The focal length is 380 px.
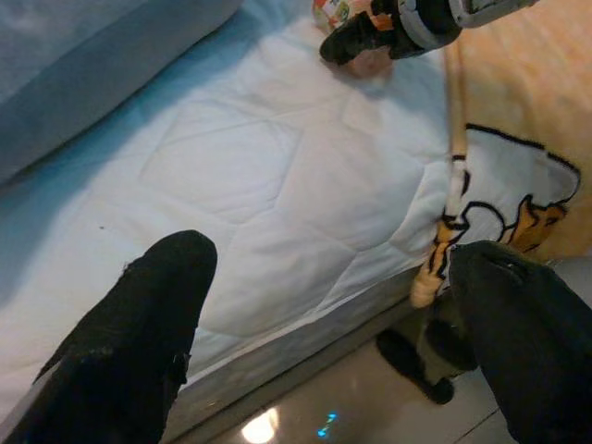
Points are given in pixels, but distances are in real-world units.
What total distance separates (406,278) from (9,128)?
0.38 metres

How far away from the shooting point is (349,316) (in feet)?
1.44

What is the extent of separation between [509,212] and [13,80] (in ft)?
1.42

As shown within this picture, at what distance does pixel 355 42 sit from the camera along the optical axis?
0.34 m

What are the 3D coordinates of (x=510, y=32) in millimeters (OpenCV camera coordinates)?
(208, -187, 379)

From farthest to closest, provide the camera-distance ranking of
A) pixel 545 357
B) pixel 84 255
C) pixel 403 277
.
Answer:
pixel 403 277 > pixel 84 255 > pixel 545 357

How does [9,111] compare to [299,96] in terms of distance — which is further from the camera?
[299,96]

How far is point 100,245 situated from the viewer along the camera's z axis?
28.9 centimetres

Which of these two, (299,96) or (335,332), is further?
(335,332)

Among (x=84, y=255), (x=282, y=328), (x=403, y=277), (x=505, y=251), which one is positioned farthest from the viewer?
(x=403, y=277)

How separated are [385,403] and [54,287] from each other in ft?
2.50

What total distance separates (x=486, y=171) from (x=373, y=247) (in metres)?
0.14

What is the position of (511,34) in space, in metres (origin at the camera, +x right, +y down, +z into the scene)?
(0.209, -0.185, 0.378)

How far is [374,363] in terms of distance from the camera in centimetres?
86.1

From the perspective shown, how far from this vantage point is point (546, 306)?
0.222ft

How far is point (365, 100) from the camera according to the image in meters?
0.36

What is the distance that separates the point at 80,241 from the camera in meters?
0.29

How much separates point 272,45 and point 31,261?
0.947ft

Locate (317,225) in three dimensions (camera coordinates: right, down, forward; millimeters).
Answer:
(13, 4, 321)

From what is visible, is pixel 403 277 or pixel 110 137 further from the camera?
pixel 403 277

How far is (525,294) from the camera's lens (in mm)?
72

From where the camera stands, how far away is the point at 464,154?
14.30 inches

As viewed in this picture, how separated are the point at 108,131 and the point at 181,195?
0.300 ft
